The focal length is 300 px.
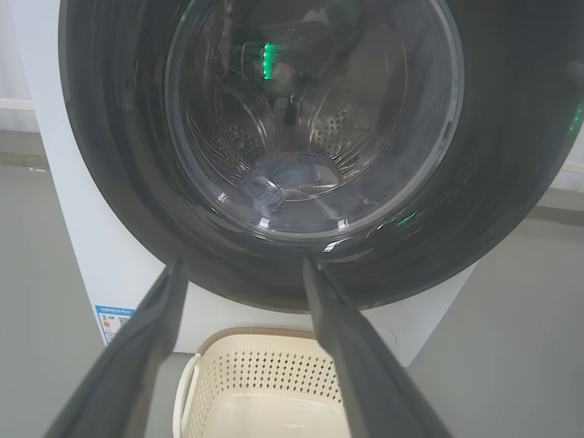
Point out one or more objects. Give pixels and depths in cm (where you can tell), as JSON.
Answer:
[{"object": "clothes", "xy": [291, 179]}, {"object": "washing machine", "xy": [108, 267], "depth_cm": 41.7}]

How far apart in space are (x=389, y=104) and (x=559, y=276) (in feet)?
3.62

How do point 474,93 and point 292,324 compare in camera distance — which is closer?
point 474,93

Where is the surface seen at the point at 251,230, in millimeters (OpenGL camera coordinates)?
(-52, -16, -387)

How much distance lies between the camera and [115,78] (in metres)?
0.28

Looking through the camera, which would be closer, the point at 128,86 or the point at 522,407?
the point at 128,86

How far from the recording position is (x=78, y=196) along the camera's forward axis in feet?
1.17

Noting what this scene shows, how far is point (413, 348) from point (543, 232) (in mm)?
1150

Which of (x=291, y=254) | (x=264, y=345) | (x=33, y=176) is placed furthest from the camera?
(x=33, y=176)

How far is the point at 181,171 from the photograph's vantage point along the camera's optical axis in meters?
0.35

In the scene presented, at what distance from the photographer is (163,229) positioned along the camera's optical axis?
13.96 inches

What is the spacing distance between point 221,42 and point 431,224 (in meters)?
0.31

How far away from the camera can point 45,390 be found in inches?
17.38

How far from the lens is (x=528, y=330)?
2.586 feet

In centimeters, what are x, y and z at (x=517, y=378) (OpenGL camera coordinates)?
(48.6, -34.4, -65.0)

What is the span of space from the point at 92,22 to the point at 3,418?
0.60 meters

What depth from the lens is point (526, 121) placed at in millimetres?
307

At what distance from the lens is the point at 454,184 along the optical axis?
1.153 ft
